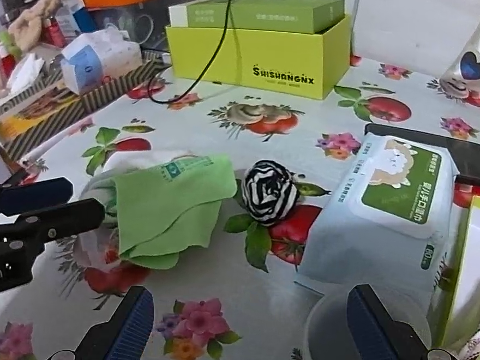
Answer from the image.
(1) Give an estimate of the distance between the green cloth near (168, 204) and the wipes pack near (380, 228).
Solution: Roughly 6.3 inches
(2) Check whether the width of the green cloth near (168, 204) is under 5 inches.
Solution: Yes
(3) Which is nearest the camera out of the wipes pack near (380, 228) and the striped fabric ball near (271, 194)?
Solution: The wipes pack
